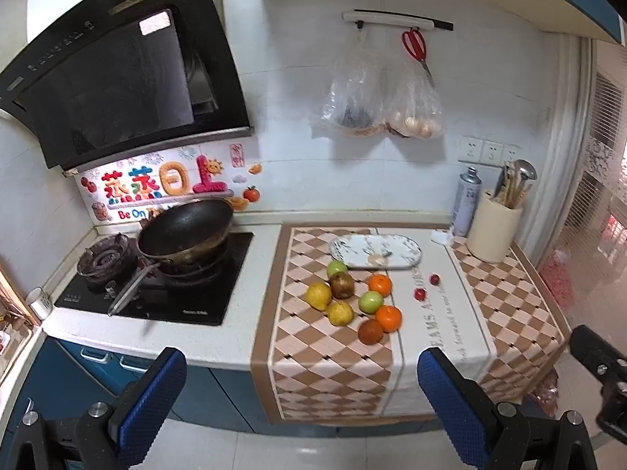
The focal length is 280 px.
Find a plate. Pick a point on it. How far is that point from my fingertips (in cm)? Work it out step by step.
Where the fingertips would meet: at (300, 340), depth ≈ 13.1 cm
Plate: at (360, 251), depth ≈ 82.9 cm
Forward = object depth - fingertip depth = 82.9 - 13.1 = 69.8 cm
Right of the fingertips ≈ 18.0 cm
Down from the fingertips ≈ -8.0 cm
Straight-line distance = √(forward² + right² + down²) = √(69.8² + 18.0² + (-8.0)²) = 72.5 cm
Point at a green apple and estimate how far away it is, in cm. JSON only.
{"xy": [370, 301], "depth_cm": 63.2}
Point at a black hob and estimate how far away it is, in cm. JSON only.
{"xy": [163, 299], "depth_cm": 72.9}
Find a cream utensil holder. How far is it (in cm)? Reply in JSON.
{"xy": [495, 222], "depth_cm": 68.0}
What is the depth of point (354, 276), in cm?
75.9
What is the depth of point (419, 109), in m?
0.61
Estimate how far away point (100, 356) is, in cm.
67.5
